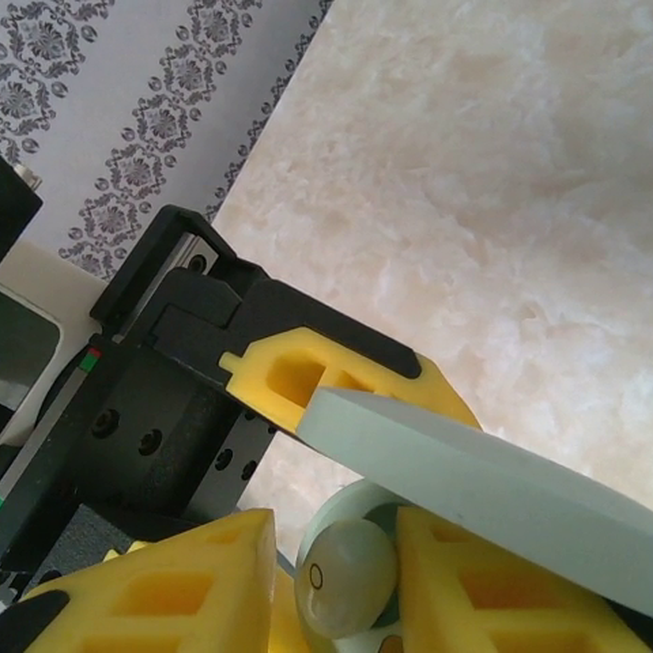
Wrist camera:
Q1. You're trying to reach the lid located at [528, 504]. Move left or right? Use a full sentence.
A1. The side of the gripper that the lid located at [528, 504] is on is the right.

